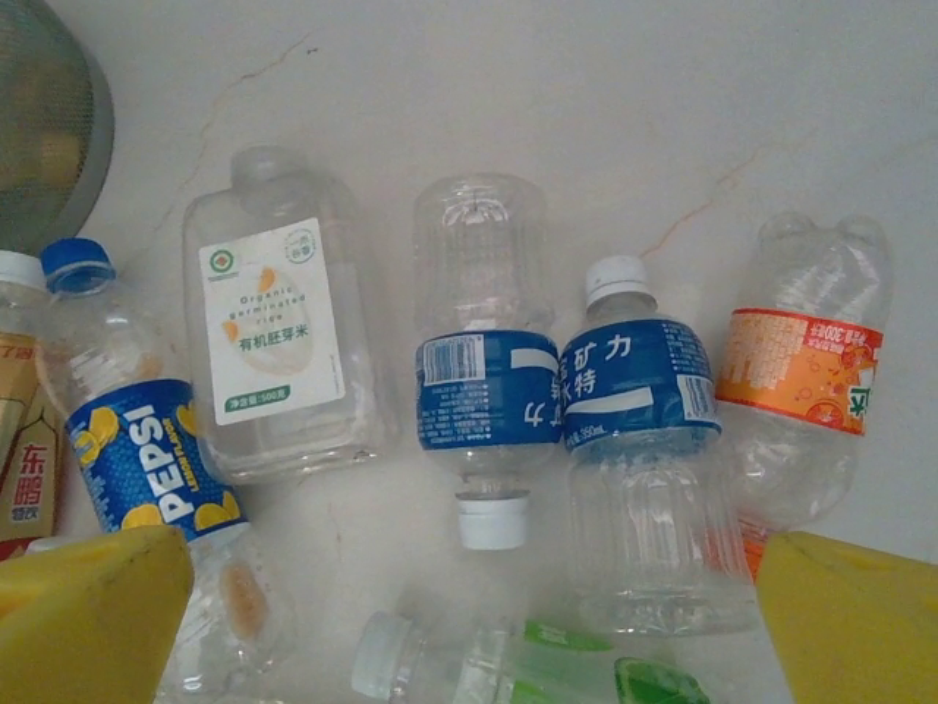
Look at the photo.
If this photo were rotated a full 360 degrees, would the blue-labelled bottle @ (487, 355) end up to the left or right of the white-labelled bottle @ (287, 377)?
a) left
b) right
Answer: b) right
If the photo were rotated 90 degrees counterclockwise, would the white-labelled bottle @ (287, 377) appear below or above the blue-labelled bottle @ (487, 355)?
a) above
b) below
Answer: b) below
